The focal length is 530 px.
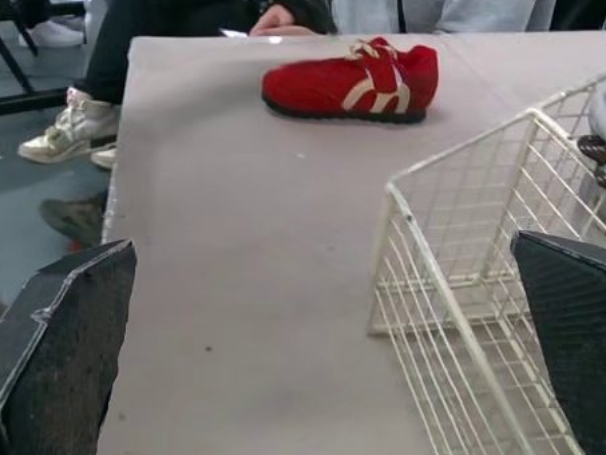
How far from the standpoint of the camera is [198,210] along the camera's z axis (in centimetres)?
38.4

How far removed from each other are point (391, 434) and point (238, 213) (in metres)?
0.186

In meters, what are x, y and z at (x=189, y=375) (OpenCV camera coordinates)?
(-0.061, 0.078, 0.281)

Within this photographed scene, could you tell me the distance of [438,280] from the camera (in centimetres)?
21.1

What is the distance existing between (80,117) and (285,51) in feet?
2.660

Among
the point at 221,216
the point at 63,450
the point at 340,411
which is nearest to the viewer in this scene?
the point at 63,450

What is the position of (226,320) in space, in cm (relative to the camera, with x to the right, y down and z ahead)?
(-4.5, 5.4, 31.1)

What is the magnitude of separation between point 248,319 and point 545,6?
2.197 ft

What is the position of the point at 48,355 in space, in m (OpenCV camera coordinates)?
(-0.032, 0.016, 0.065)

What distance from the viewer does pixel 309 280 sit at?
337 millimetres

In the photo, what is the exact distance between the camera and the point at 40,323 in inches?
2.57

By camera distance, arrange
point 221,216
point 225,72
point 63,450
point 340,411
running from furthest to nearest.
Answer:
point 225,72, point 221,216, point 340,411, point 63,450

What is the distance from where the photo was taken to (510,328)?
315mm

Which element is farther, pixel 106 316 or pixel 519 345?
pixel 519 345

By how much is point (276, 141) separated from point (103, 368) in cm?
39.0

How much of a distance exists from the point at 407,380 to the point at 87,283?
240 mm

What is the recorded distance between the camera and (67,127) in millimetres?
1231

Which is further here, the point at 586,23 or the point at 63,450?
the point at 586,23

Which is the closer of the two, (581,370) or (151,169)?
(581,370)

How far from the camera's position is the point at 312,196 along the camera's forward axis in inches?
15.93

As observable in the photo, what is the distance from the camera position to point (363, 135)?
478 mm

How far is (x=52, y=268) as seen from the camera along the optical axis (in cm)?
7.8

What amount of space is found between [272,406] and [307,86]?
0.993 ft
